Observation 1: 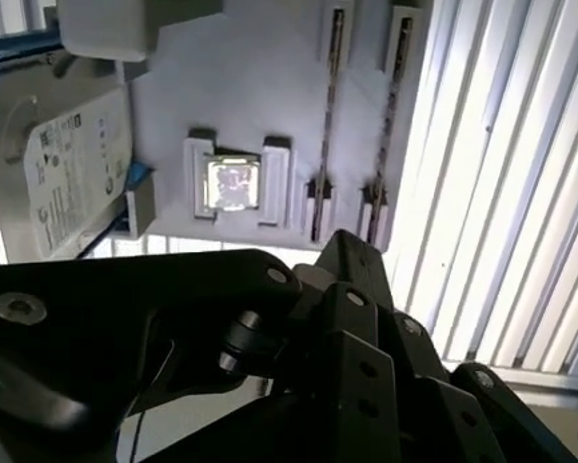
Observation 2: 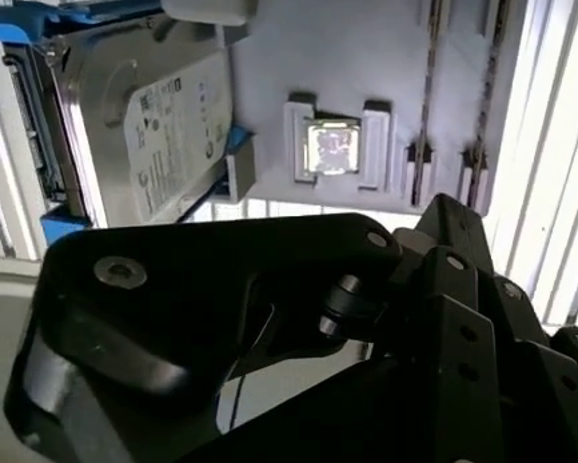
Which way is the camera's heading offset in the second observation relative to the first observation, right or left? left
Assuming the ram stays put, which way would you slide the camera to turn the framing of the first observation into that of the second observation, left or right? left
